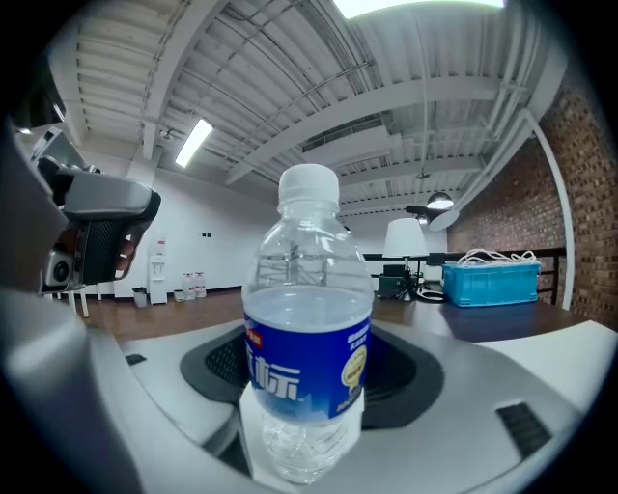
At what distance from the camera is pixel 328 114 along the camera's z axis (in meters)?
1.593

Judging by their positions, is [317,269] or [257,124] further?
[257,124]

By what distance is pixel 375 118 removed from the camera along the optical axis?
63.82 inches

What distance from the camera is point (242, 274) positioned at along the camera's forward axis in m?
3.571

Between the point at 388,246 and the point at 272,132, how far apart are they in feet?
8.593

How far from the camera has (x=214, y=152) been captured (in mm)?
2384

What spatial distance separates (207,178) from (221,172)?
0.416 m

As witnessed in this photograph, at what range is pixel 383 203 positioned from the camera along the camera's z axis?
4.056 m

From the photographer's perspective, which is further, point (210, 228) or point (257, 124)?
point (210, 228)

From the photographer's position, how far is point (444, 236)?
10.993 feet

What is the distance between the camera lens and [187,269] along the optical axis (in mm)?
2509

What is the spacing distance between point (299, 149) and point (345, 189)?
173.7 cm

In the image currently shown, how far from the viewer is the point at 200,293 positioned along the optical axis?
8.206 feet

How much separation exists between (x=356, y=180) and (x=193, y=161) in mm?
3766

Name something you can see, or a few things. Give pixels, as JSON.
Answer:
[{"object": "bottle", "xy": [306, 327]}]

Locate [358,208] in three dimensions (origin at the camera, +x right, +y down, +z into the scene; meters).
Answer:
(1.561, -1.182, 4.397)

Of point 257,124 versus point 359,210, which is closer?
point 257,124

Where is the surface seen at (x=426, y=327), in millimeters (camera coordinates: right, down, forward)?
(336, 234, 321)
